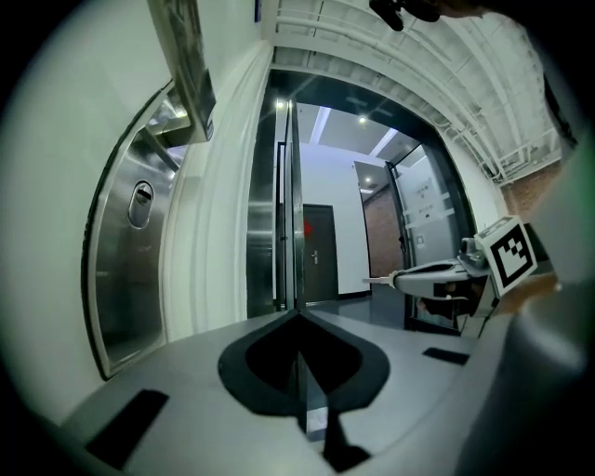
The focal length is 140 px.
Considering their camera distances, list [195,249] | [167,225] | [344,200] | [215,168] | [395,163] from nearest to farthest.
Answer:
[167,225] < [195,249] < [215,168] < [395,163] < [344,200]

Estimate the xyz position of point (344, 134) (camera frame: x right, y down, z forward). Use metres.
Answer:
(1.378, -2.967, 3.330)

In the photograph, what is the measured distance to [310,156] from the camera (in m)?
3.678

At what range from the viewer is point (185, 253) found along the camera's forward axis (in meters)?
0.123

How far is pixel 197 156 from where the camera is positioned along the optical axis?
0.468ft

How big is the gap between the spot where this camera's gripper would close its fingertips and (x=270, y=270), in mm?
317

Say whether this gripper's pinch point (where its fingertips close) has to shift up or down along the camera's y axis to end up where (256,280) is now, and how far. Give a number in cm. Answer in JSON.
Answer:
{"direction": "down", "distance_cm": 7.1}

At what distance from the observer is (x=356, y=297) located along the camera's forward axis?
3158 millimetres

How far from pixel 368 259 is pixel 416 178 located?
2536 millimetres

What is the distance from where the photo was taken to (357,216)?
3586mm

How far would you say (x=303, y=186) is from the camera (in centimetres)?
346.3

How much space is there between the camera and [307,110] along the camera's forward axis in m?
2.714

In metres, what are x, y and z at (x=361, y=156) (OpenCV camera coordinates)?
(2.173, -2.734, 4.039)

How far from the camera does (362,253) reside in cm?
342.0

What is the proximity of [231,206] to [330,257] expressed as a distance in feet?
10.591

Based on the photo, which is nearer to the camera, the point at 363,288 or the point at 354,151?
the point at 363,288

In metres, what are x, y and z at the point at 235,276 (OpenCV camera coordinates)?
(-0.096, 0.061, 0.208)

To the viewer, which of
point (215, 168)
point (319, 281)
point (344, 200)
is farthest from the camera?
point (344, 200)

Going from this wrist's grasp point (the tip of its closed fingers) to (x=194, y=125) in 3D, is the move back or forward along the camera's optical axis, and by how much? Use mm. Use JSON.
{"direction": "back", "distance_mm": 29}

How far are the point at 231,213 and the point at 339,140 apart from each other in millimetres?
4635

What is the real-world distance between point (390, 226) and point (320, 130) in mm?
3352

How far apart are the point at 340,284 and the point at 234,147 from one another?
344.4cm

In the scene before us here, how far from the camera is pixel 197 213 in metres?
0.140

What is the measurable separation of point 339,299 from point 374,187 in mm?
3686

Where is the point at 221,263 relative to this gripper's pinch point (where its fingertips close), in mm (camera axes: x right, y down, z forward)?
(-110, -19, 68)

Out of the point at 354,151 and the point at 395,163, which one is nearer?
the point at 395,163

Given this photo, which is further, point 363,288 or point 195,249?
point 363,288
